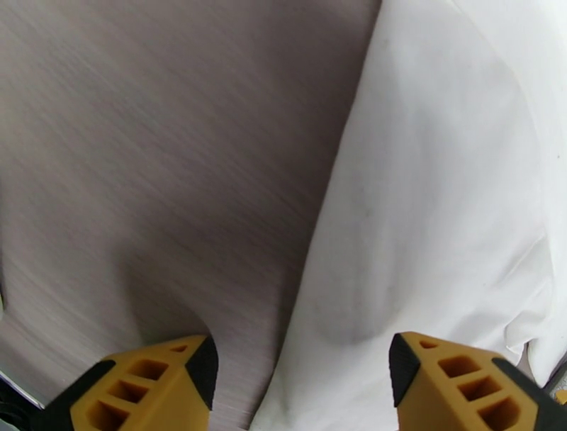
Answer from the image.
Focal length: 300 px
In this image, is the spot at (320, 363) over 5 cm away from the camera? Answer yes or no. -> yes
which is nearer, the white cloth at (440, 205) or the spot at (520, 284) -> the white cloth at (440, 205)
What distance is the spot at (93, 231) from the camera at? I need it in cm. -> about 6.7 cm
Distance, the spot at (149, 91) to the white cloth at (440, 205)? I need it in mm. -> about 95 mm
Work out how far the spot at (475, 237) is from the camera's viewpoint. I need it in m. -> about 0.103 m
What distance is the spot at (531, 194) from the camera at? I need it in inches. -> about 4.2 in
